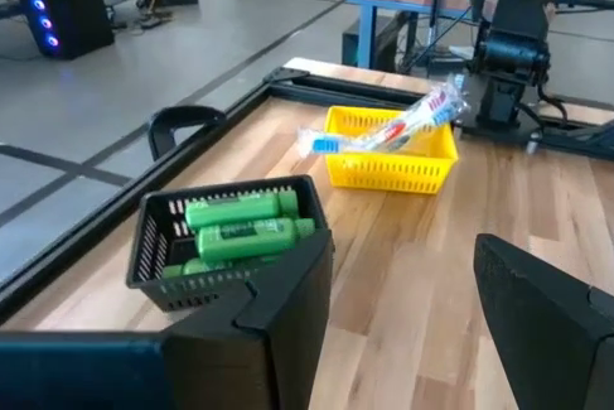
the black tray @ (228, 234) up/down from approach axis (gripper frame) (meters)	0.10 down
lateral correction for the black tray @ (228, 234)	left
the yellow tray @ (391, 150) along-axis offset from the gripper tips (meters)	0.37
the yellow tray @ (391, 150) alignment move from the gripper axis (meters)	0.02 to the right, then 0.07 down
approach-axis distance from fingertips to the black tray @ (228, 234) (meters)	0.21
